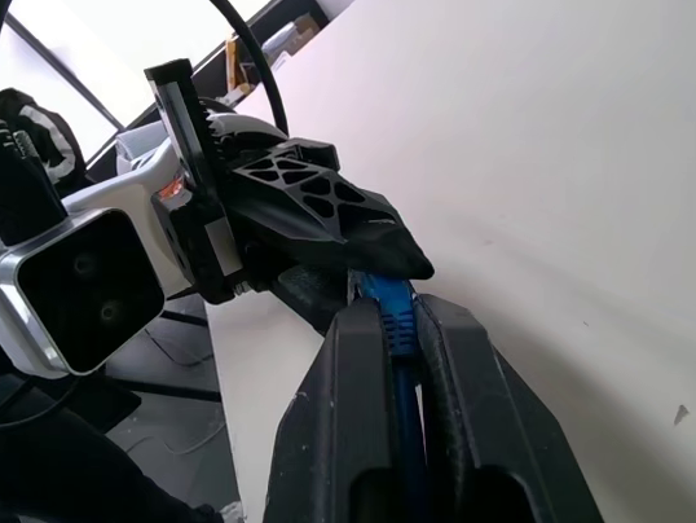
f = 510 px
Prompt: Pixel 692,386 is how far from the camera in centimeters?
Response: around 15.3 cm

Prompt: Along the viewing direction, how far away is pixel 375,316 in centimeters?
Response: around 8.2 cm

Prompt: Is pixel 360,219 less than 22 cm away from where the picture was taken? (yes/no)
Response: yes

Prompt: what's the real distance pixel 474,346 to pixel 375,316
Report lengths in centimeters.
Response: around 1.7 cm

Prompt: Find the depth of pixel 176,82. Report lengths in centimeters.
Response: around 14.9 cm

